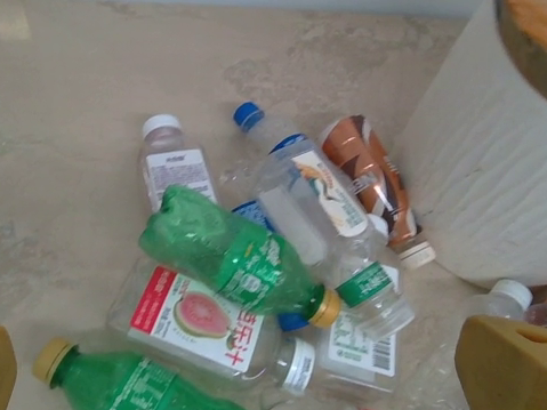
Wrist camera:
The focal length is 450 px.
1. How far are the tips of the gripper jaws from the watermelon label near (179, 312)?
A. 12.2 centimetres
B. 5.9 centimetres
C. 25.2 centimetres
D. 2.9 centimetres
C. 25.2 centimetres
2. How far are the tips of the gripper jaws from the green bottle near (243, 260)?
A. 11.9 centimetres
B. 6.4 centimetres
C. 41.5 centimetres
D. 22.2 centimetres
D. 22.2 centimetres
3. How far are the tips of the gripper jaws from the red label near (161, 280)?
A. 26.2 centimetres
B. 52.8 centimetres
A. 26.2 centimetres
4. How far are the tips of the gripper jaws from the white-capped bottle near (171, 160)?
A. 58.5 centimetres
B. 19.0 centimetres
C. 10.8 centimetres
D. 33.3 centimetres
D. 33.3 centimetres
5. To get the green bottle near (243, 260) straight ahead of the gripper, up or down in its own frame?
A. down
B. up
A. down
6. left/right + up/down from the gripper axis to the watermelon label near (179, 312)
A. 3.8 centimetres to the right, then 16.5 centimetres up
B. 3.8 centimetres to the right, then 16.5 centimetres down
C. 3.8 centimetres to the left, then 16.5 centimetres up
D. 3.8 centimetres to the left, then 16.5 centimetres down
D. 3.8 centimetres to the left, then 16.5 centimetres down
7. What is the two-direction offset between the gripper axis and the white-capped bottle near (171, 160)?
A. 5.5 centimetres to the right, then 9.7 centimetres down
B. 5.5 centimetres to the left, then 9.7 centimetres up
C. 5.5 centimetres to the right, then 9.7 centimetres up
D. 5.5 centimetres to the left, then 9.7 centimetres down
D. 5.5 centimetres to the left, then 9.7 centimetres down
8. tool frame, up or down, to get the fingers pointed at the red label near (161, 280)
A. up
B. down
B. down
